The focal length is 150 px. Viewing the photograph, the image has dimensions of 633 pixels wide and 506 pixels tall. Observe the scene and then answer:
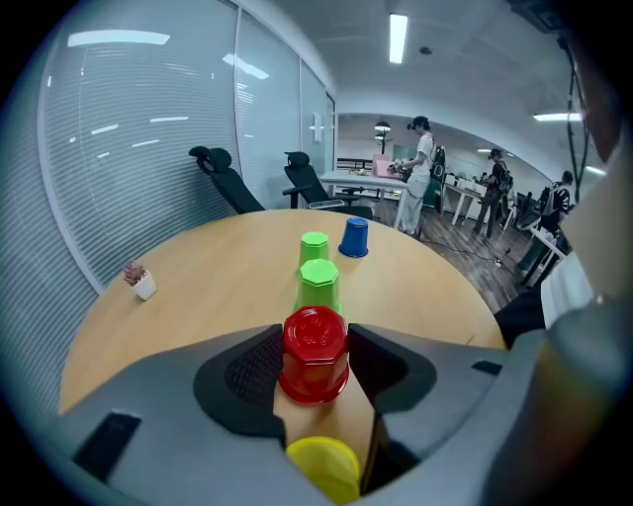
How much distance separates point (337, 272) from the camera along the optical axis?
0.186 m

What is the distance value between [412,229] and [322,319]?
97.28 inches

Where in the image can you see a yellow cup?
(321, 467)

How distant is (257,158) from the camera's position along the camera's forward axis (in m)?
1.106

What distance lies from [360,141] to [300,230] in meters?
5.361

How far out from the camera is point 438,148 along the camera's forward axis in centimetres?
136.7

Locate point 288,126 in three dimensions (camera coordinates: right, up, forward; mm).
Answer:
(-296, 1425, 1352)

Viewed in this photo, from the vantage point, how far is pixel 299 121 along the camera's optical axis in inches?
59.35

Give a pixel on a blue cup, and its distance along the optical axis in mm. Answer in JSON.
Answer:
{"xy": [355, 238], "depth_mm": 329}

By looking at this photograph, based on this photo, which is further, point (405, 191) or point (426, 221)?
point (426, 221)

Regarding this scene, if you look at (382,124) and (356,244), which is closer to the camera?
(356,244)

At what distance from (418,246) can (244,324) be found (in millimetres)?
469

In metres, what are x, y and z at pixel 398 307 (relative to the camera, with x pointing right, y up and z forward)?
(0.138, -0.089, 0.221)

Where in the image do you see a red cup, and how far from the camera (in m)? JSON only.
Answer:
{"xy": [315, 353], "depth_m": 0.079}

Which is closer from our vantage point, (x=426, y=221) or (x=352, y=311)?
(x=352, y=311)

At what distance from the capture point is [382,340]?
0.068 metres

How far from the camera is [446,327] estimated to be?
0.177m

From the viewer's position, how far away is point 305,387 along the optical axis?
0.283ft

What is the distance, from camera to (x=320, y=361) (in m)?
0.075

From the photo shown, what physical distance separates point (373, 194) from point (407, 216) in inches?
92.25
